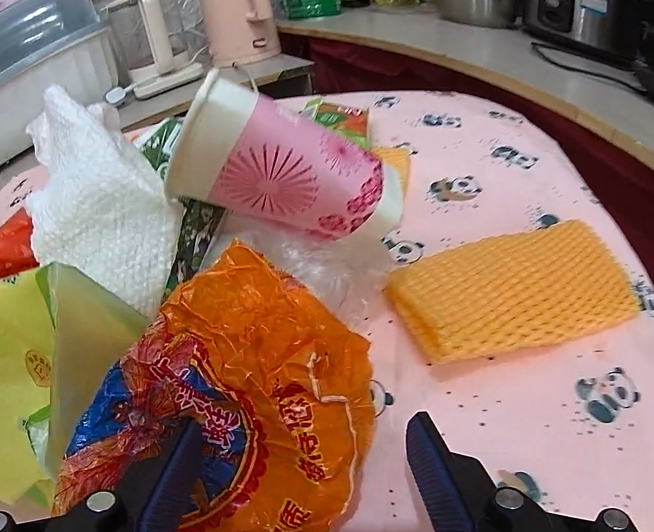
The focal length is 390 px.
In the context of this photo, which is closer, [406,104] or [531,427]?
[531,427]

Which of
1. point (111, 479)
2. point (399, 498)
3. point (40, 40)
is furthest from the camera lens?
point (40, 40)

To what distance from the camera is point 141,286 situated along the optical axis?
15.7cm

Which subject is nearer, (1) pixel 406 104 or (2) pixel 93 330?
(2) pixel 93 330

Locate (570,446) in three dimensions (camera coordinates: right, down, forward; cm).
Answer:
(10.1, 6.8, 12.4)

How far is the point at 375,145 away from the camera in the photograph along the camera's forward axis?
0.309 meters

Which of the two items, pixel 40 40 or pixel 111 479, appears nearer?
pixel 111 479

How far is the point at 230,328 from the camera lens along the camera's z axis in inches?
4.63

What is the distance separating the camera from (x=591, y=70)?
43.8cm

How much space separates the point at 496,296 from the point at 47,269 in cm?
17.7

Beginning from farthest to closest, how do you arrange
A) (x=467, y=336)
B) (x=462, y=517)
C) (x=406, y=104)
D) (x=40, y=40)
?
(x=40, y=40), (x=406, y=104), (x=467, y=336), (x=462, y=517)

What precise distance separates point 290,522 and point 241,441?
0.031 meters

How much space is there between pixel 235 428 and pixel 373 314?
0.095m

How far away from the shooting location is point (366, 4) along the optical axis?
2.802ft

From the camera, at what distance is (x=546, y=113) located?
1.165ft

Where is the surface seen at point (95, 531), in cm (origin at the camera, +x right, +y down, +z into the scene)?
(-4.4, 4.9, 5.2)

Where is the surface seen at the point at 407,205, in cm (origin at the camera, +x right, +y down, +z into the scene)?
(5.2, -4.0, 24.8)

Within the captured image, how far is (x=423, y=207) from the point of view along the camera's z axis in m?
0.244

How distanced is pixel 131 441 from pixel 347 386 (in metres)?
0.070

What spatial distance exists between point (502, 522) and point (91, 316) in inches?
4.99

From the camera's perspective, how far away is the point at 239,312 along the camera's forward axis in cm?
12.1

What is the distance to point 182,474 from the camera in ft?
0.278

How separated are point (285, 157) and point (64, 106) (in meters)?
0.123
